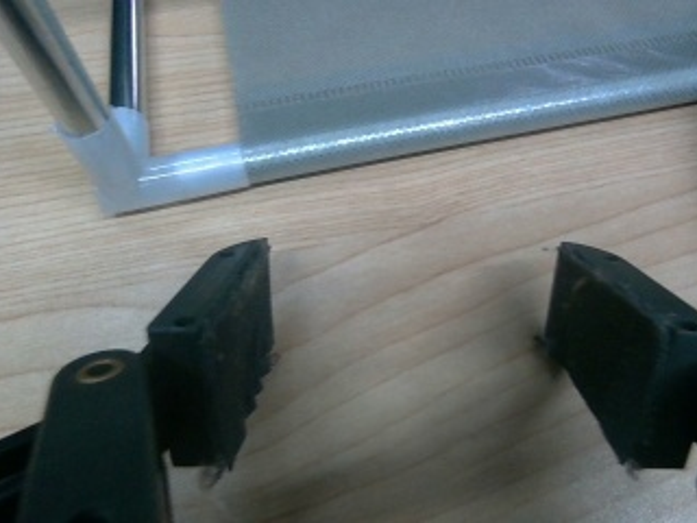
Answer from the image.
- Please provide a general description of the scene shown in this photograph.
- The photograph shows a surface with a light wood grain, with dark gripper jaws in the foreground. Behind them is part of a structure made of metal tubes, a pale plastic corner connector and a grey sheet of material.
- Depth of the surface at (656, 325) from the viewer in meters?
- approx. 0.067 meters
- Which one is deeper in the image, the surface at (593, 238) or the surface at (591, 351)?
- the surface at (593, 238)
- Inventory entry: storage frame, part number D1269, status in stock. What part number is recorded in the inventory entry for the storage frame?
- The recorded part number is D1269.
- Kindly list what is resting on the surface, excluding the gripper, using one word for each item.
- Frame
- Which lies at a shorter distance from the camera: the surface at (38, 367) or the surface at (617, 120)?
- the surface at (38, 367)
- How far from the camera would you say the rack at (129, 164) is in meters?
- approx. 0.129 meters
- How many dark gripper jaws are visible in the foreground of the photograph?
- Two gripper jaws.
